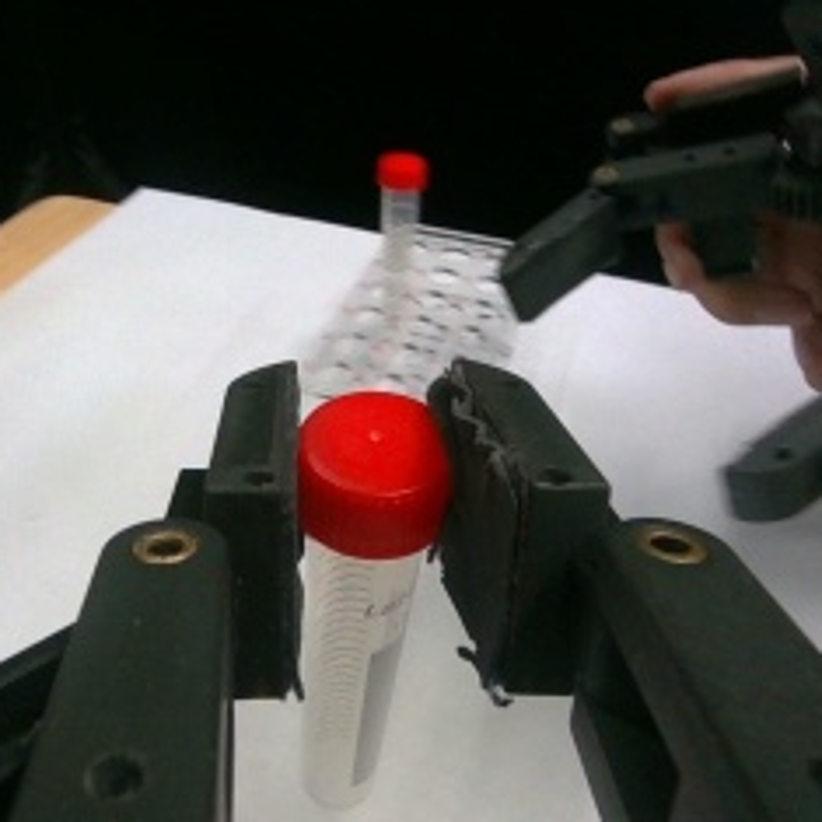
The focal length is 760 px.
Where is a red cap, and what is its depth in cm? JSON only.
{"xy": [376, 463], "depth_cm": 8.7}
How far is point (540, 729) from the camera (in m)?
0.279
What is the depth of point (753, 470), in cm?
15.9
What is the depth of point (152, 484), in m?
0.377
